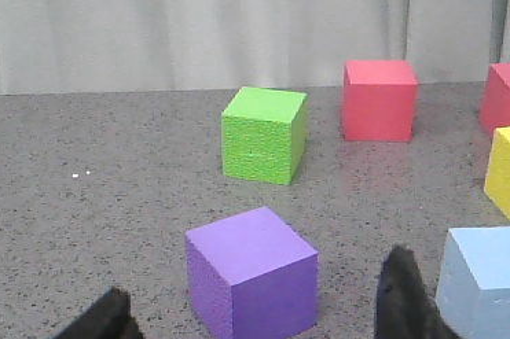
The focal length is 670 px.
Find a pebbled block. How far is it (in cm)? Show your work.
Position in the image: (264, 129)
Endpoints: (259, 180), (268, 89)
Size in pixels = √((268 − 259)² + (180 − 89)²) = 91 px
Actual size ≈ 8.0 cm
Depth = focal length × actual size / size in pixels = 670 × 8.0 / 91 = 58.9 cm
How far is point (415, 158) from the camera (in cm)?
61.7
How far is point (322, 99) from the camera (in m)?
0.728
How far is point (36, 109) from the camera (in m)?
0.705
